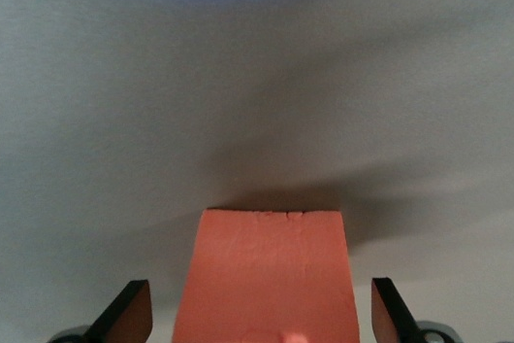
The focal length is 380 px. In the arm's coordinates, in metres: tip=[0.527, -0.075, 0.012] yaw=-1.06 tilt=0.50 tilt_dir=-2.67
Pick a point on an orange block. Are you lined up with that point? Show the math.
Orange block: at (268, 307)
Where the gripper would land: (264, 245)
Offset right in the image ≈ 0.004 m
Offset up in the image ≈ 0.024 m, ignoring height (the point only appears below the landing spot because of the viewpoint)
Image right, in the arm's axes = (cos(yaw), sin(yaw)) = (cos(-1.06), sin(-1.06)) = (0.489, -0.872)
Image up, in the arm's axes = (-sin(yaw), cos(yaw)) = (0.872, 0.489)
Move = offset right · image right + offset up · image up = 0.004 · (0.489, -0.872) + 0.024 · (0.872, 0.489) = (0.023, 0.008) m
Goal = tip + move = (0.527, -0.075) + (0.023, 0.008) = (0.550, -0.067) m
Length of the move = √(0.023² + 0.008²) = 0.024 m
Lined up (within 0.02 m)? 0.024 ≥ 0.02, so no
